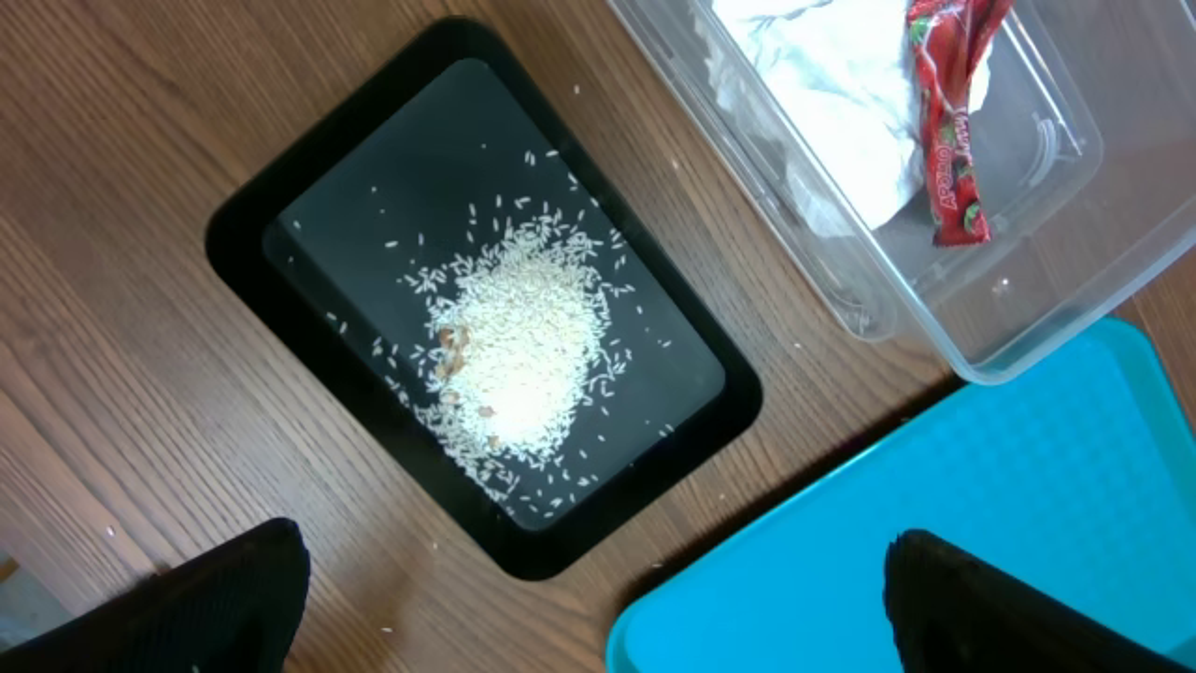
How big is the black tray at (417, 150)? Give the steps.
Physical size ~ 29.4 cm
Edge pixels: (327, 120), (651, 497)
Size in pixels = sqrt((651 - 327)**2 + (497 - 120)**2) = 497 px
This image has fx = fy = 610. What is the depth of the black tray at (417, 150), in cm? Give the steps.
Depth = focal length * physical size / size in pixels = 610 * 29.4 / 497 = 36.1 cm
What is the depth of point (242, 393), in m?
0.362
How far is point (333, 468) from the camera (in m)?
0.376
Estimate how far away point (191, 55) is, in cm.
32.3
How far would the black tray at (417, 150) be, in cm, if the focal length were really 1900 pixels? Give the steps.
Depth = focal length * physical size / size in pixels = 1900 * 29.4 / 497 = 112.4 cm
